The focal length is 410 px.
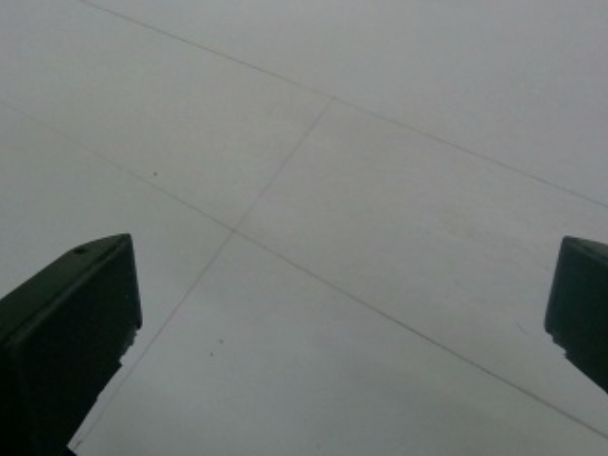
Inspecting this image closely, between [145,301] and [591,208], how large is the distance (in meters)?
0.205

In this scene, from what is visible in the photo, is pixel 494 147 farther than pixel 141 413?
Yes

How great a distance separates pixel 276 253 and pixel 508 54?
17.2 centimetres

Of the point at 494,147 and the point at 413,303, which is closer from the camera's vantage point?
the point at 413,303

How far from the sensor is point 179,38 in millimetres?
259

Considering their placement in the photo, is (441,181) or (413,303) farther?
(441,181)

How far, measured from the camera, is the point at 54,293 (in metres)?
0.066

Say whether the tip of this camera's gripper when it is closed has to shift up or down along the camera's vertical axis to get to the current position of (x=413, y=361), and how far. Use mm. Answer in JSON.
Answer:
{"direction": "down", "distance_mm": 44}

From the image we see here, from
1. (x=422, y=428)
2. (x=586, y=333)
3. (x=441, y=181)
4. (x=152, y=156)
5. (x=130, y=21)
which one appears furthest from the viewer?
(x=130, y=21)

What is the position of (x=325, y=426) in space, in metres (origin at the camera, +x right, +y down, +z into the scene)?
(0.008, 0.075, 0.155)

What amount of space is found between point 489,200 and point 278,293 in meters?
0.106

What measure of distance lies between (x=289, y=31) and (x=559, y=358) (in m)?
0.223

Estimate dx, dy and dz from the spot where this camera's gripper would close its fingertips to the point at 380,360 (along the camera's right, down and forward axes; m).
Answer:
(0.022, 0.044, 0.052)

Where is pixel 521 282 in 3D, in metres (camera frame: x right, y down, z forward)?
(0.092, 0.023, 0.173)

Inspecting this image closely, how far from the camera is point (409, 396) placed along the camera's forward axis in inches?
6.20

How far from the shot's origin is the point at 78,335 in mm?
69

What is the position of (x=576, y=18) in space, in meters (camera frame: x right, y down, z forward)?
(0.158, -0.121, 0.237)

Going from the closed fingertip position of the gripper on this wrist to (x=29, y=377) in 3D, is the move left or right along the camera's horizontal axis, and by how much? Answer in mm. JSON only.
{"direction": "left", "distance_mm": 47}

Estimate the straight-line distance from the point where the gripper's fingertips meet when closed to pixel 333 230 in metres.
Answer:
0.078

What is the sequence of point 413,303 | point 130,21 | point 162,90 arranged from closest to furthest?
point 413,303, point 162,90, point 130,21

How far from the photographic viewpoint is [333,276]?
0.593 feet

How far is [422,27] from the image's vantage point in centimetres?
24.4

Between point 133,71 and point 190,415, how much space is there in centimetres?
20.0

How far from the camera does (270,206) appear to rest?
0.199m

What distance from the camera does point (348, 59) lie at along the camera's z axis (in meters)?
0.237

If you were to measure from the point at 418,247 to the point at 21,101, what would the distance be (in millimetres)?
247

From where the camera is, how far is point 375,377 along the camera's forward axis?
16.1cm
